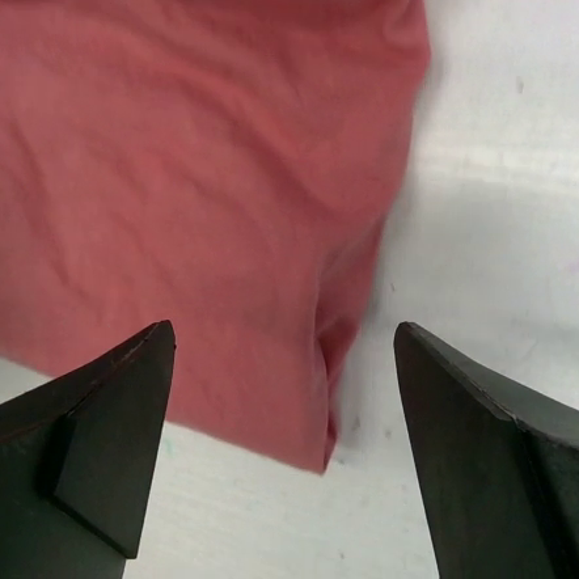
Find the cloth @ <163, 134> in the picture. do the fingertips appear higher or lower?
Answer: lower
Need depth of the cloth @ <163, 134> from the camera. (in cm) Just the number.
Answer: 24.7
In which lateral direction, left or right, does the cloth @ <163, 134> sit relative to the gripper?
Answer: left
